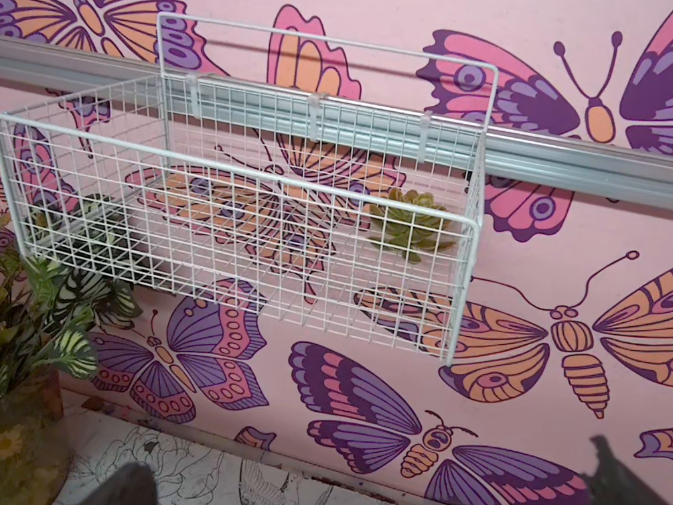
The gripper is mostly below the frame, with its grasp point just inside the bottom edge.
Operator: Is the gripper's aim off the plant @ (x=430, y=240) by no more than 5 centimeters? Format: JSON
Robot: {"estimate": false}
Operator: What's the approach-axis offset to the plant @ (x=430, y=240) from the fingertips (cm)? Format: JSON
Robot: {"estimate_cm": 22.9}
